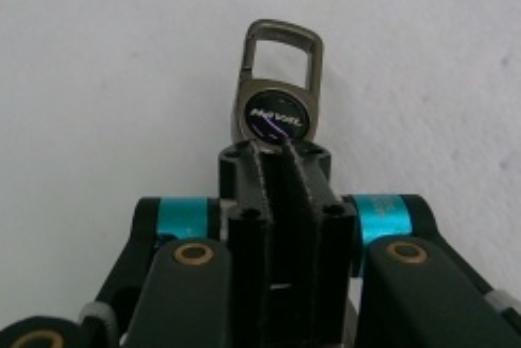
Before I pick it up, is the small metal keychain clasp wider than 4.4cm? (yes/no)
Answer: no
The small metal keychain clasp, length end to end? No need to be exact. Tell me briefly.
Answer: That's around 3cm.
